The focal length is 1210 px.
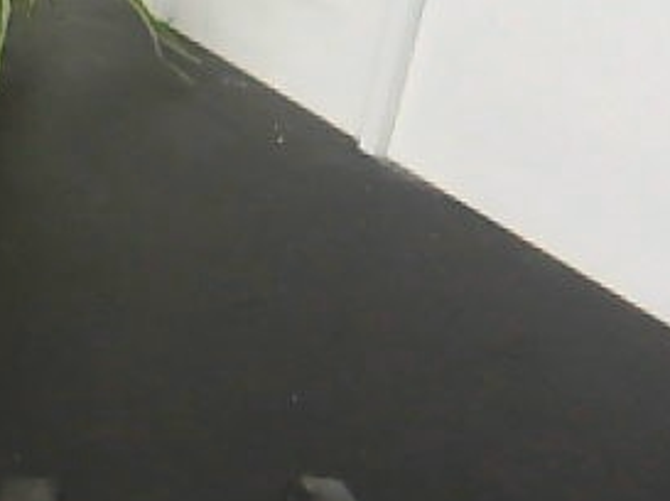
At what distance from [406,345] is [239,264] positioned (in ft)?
0.462

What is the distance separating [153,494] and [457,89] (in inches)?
22.88

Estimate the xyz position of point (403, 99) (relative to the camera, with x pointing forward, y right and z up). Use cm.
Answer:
(114.3, 6.2, 14.0)

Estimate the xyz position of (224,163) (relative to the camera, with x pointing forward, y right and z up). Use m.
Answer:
(1.055, -0.097, 0.076)

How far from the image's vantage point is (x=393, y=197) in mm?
1064

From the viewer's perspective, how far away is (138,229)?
896mm

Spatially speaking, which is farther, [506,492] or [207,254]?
[207,254]

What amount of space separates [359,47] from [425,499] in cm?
60.7

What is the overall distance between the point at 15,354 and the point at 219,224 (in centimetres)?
27.0

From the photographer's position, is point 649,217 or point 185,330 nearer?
point 185,330

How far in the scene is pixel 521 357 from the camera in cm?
83.9

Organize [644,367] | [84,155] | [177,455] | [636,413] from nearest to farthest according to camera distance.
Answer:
[177,455], [636,413], [644,367], [84,155]

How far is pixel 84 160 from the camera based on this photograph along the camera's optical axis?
993mm

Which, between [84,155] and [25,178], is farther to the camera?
[84,155]

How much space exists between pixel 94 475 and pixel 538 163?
537 mm

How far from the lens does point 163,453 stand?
2.118 ft

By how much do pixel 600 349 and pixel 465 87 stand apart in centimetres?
30.5

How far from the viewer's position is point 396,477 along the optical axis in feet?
2.219

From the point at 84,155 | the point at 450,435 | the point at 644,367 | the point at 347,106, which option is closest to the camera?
the point at 450,435

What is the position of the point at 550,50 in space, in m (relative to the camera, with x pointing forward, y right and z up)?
(1.005, 0.170, 0.160)

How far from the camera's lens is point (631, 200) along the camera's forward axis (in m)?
0.956

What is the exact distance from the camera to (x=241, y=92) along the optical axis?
1247 millimetres

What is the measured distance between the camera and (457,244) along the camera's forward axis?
998mm
